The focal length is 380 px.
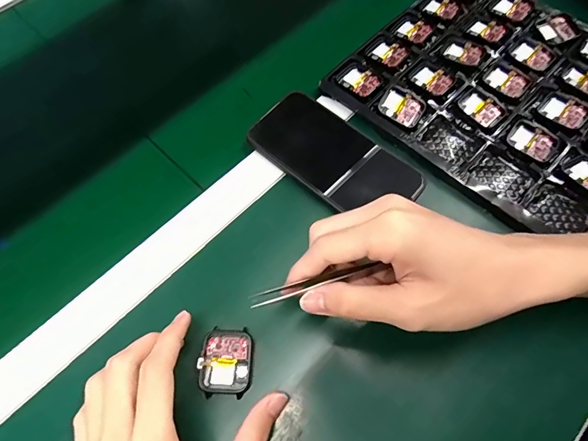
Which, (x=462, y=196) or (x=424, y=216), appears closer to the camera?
(x=424, y=216)

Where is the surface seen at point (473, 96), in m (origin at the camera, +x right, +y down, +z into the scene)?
(0.180, -0.125, 0.380)

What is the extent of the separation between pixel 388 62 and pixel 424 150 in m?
0.118

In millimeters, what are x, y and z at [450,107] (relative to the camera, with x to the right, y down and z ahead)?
(157, -114, 380)

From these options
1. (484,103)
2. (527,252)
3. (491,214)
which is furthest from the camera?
(484,103)

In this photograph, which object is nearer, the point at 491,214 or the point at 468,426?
the point at 468,426

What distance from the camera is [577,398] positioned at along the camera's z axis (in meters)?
0.281

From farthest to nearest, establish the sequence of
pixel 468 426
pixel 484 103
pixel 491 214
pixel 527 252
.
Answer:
pixel 484 103 → pixel 491 214 → pixel 468 426 → pixel 527 252

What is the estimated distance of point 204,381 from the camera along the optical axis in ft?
0.926

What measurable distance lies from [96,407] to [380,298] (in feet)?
0.606

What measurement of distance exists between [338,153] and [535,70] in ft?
0.750

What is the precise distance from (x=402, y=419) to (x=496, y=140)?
26.2 cm

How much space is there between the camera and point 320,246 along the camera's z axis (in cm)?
24.2

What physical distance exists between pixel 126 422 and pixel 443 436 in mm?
236

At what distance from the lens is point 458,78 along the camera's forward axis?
0.389m

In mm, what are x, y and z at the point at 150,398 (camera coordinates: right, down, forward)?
(-84, 105, 231)

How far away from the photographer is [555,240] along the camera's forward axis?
0.815ft

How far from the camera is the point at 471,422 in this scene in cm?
30.3

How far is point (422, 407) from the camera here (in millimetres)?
316

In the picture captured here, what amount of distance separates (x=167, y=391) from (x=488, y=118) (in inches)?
14.20

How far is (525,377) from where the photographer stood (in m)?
0.295

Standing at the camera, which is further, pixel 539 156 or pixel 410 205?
pixel 539 156

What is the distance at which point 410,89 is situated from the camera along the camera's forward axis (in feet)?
1.256
